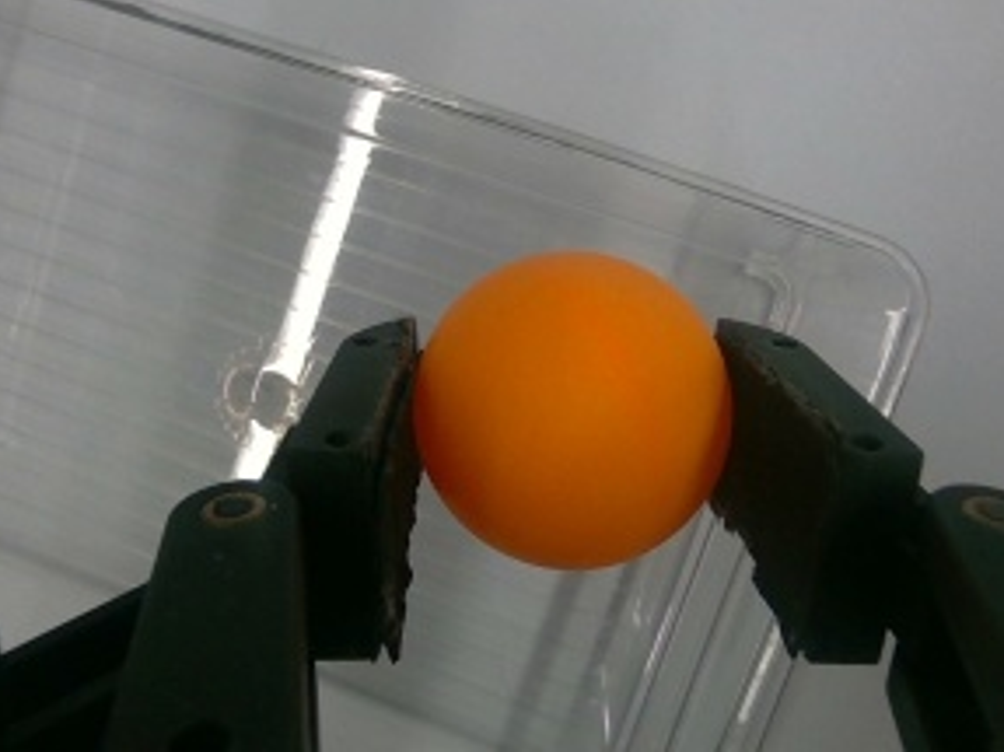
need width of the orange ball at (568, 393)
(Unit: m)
~0.035 m
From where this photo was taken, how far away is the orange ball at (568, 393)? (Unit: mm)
~75 mm
